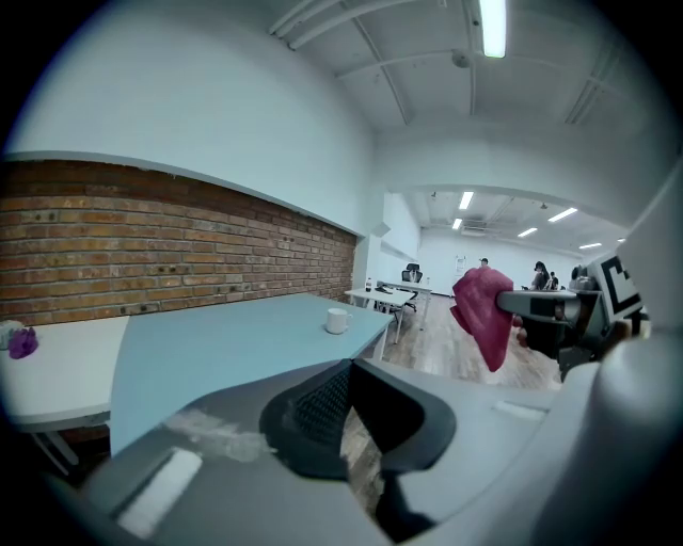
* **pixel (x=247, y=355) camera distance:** 0.428 metres.
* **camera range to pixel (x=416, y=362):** 1.661 metres.
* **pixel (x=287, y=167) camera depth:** 0.900 metres.
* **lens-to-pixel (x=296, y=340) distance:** 0.574 metres.
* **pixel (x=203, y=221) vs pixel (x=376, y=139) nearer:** Pixel (x=203, y=221).
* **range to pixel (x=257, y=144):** 0.693 metres.
